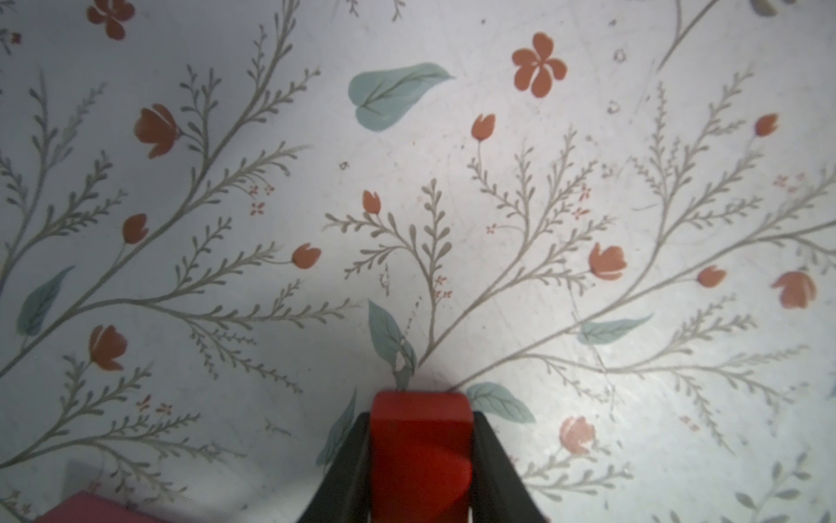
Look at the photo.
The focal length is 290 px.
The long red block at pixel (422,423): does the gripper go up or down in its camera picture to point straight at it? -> Up
